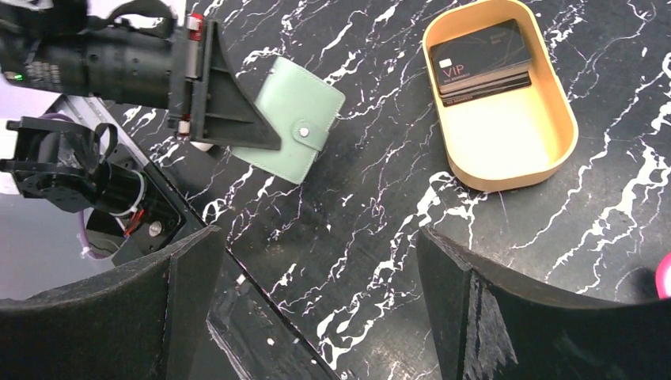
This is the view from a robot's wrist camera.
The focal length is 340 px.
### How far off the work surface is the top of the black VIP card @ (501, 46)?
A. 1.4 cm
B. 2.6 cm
B

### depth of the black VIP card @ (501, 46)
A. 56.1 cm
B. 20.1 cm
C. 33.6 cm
C

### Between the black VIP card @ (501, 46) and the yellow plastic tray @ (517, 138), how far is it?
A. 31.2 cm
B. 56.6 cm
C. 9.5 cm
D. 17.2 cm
C

